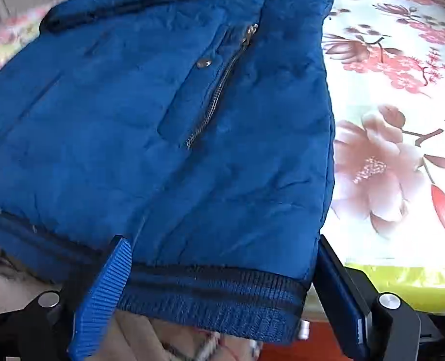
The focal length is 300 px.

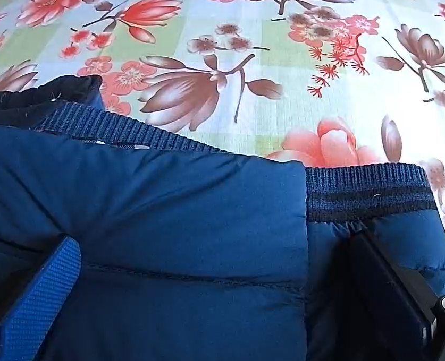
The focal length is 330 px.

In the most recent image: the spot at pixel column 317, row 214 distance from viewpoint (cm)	11.7
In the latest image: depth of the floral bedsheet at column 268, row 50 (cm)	21.1
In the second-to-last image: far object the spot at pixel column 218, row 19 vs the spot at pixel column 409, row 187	spot at pixel column 218, row 19
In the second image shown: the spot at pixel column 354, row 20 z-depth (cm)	23.1
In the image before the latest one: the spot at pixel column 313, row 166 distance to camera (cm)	13.6
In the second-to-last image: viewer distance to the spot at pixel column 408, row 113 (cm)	17.5
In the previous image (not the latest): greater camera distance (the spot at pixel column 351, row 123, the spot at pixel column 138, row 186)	spot at pixel column 351, row 123
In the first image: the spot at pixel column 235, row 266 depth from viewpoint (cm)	10.8
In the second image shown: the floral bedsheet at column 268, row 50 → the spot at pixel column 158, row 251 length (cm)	16.2
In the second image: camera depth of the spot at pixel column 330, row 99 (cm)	18.8
